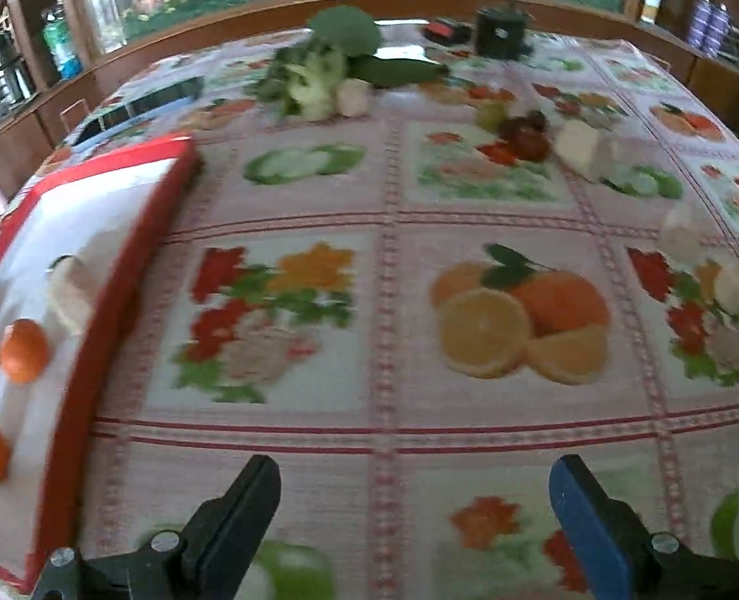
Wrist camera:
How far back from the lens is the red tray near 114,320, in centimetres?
17.7cm

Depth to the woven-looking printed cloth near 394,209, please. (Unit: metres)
0.223m

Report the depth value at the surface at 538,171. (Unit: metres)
0.243m

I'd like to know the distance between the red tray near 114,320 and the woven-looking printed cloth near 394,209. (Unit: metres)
0.163m

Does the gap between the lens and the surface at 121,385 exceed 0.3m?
Nope

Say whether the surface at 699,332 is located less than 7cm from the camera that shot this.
Nope

